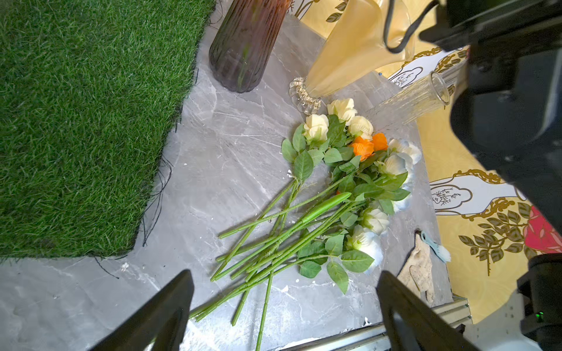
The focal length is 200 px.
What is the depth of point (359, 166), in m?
0.468
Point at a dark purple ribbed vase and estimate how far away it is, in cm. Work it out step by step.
Position in the image: (243, 45)
Edge pixels: (219, 29), (272, 50)
Size in pixels = √((272 − 219)² + (50 − 29)²) = 57 px
Physical size ≈ 8.9 cm
Distance from the camera = focal length × physical size / size in pixels = 200 × 8.9 / 57 = 31.2 cm
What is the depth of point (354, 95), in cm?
60.4
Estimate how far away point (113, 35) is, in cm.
28.9
